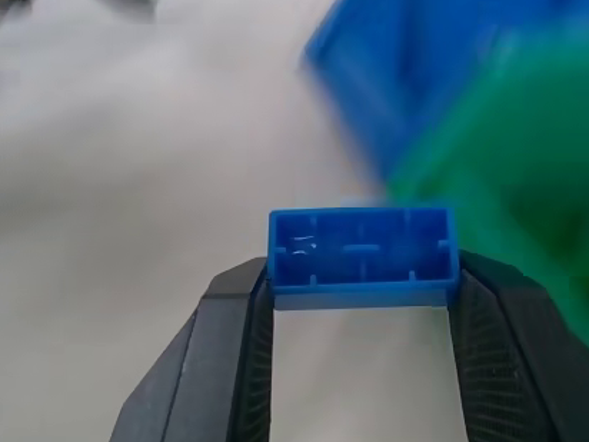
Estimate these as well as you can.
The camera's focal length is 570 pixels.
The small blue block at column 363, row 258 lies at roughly 9.7 cm from the camera.
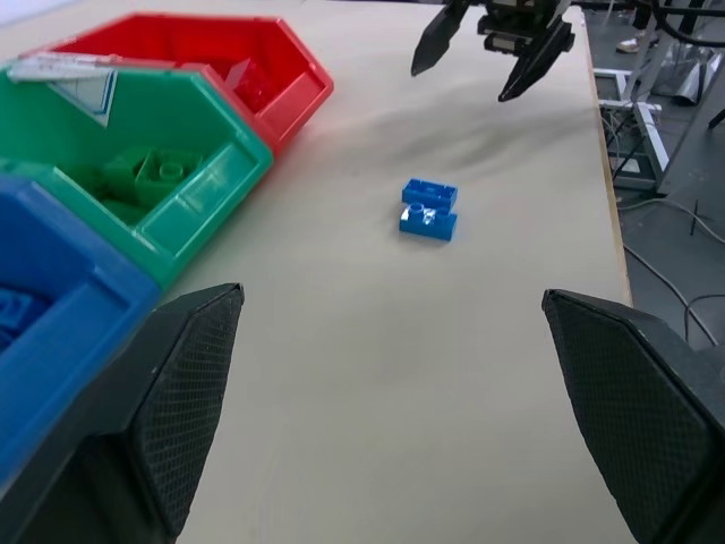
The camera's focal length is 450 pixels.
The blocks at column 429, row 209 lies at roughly 26.9 cm from the camera.
